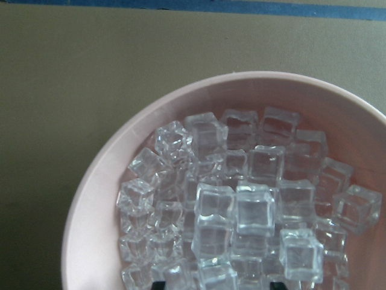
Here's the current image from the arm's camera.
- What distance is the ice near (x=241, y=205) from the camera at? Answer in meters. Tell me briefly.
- From the viewpoint of this photo, the ice near (x=241, y=205) is 0.181 meters away.
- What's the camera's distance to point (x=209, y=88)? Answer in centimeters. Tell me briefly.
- Along the camera's viewing axis, point (x=209, y=88) is 14.2 centimeters out.
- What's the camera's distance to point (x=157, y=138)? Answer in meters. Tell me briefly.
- Along the camera's viewing axis, point (x=157, y=138) is 0.178 meters out.
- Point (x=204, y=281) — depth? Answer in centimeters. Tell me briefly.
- The range from the camera to point (x=204, y=281) is 18.6 centimeters.
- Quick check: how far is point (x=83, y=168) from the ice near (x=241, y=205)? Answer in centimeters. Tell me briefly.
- The Euclidean distance from point (x=83, y=168) to the ice near (x=241, y=205) measures 13.8 centimeters.
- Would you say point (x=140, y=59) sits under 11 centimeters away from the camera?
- No.
